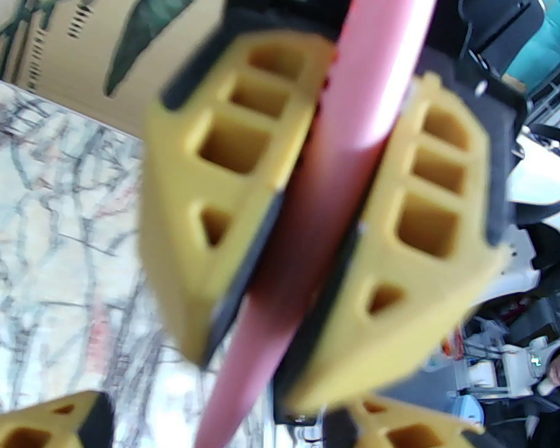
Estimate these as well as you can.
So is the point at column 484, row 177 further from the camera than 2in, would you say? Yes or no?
Yes
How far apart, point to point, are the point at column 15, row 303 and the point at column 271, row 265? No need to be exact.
~15in
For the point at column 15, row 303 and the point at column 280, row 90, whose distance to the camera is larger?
The farther one is the point at column 15, row 303.
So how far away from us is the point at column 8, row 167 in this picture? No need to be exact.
Roughly 16in.
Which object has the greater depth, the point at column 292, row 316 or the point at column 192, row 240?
The point at column 292, row 316 is deeper.
